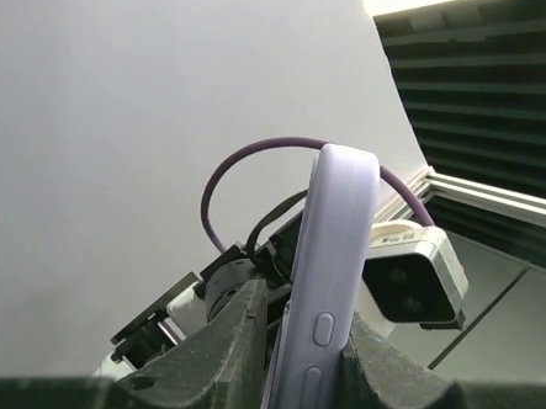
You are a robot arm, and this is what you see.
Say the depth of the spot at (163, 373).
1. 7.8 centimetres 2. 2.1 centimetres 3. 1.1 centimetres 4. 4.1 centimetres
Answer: 1. 7.8 centimetres
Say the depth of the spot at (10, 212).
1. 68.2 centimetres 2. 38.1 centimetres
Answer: 1. 68.2 centimetres
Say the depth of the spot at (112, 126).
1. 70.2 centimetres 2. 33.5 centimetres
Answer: 1. 70.2 centimetres
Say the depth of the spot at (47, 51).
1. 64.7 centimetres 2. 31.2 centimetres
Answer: 1. 64.7 centimetres
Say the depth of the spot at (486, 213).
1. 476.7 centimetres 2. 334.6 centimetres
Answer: 2. 334.6 centimetres
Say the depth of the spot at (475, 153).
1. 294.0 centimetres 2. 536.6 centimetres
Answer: 1. 294.0 centimetres
